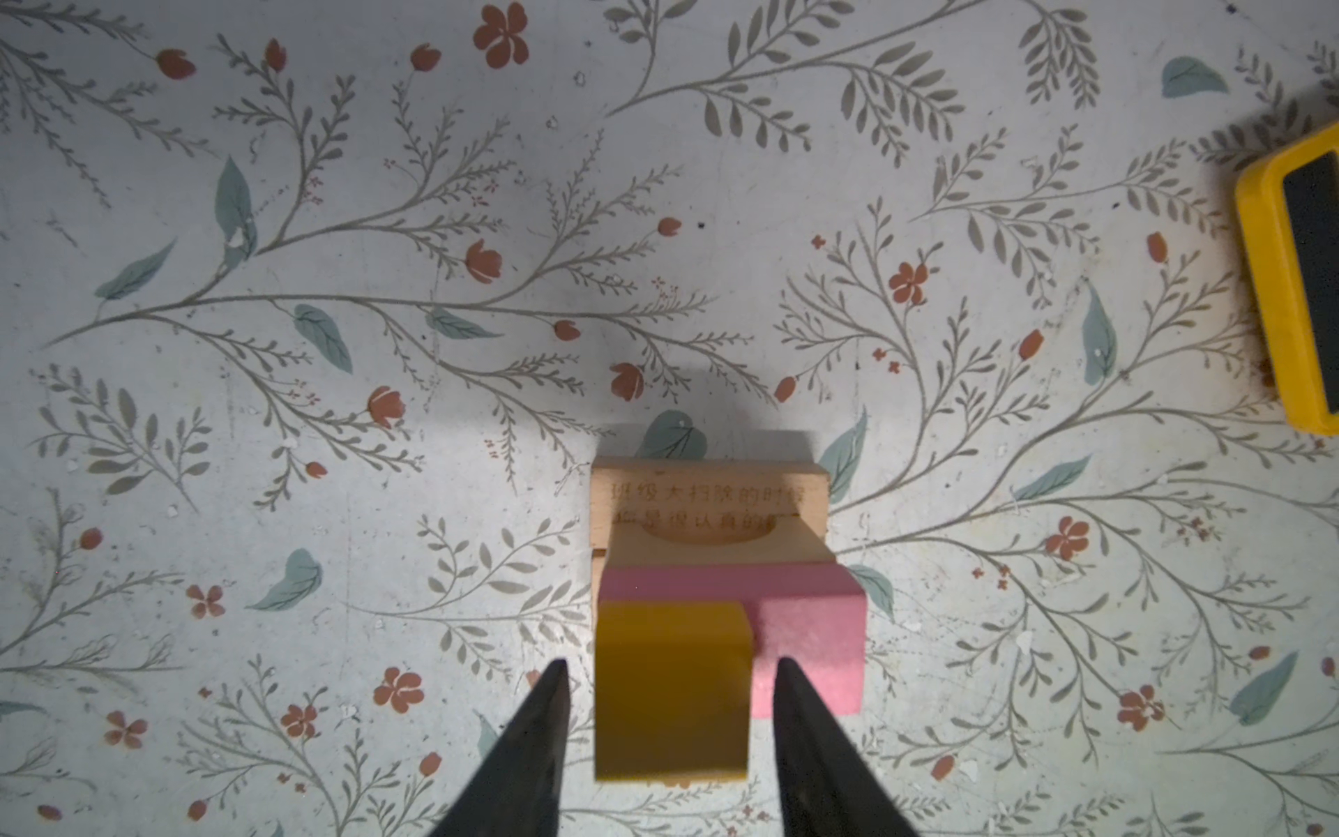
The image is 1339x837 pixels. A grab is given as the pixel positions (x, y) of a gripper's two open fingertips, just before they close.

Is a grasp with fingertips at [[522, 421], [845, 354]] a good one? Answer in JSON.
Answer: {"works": false, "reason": "misses"}

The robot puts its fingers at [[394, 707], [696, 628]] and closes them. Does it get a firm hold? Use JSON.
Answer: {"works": false, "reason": "finger_hits_object"}

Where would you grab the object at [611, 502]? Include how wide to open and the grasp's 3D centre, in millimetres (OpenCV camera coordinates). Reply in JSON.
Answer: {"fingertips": [[582, 703], [868, 525]], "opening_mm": 83, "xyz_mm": [13, 46, 118]}

